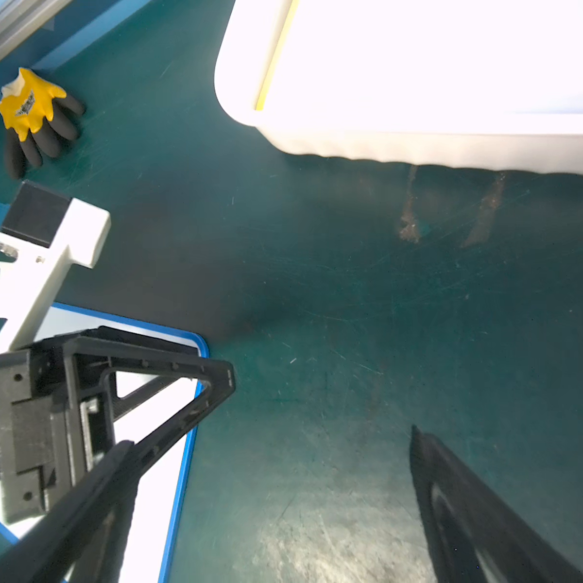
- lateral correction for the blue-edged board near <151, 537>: Left
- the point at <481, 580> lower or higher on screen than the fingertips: Lower
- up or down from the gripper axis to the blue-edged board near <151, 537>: Down
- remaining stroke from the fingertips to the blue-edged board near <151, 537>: 8.0 centimeters
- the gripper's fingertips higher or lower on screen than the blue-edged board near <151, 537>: Higher
